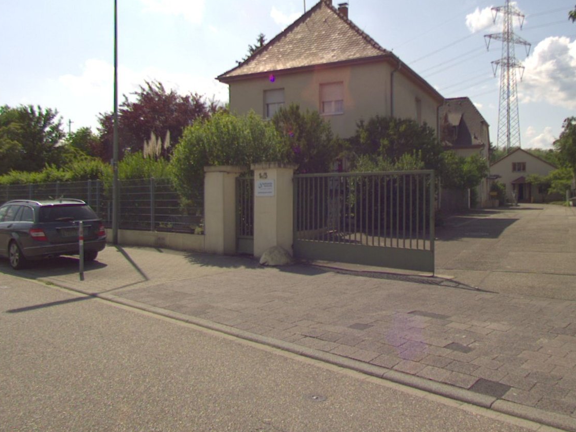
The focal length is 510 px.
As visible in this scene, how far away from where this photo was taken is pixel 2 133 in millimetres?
46645

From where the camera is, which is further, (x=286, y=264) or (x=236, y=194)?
(x=236, y=194)

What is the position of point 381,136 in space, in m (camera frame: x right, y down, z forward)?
(3.63, -3.00, 19.70)

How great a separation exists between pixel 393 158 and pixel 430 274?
10235 mm

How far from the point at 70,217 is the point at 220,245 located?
3.39 meters

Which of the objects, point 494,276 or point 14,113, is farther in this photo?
point 14,113

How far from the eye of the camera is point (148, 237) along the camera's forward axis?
1466 centimetres

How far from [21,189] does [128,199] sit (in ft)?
30.4

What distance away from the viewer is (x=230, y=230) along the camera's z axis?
12.7 m

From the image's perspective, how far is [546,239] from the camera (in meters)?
15.1

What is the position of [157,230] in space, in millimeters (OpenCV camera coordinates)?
(-3647, 397, 14584)

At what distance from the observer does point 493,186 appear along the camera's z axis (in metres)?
59.3

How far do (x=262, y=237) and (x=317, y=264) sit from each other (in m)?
3.30

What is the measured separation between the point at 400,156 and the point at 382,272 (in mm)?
10601

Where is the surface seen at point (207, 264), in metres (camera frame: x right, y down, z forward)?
(-1.71, 1.00, 11.08)

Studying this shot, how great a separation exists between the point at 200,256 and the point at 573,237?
11.1 meters

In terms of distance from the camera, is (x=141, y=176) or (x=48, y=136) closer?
(x=141, y=176)

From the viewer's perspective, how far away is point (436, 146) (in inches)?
782

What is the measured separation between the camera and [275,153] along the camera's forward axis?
43.8 feet

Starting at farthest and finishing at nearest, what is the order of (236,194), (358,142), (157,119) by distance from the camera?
(157,119), (358,142), (236,194)

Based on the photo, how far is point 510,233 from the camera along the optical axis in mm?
16974

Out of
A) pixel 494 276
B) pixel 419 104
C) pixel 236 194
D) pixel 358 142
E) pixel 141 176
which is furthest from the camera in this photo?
pixel 419 104

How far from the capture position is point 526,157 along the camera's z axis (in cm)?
7438
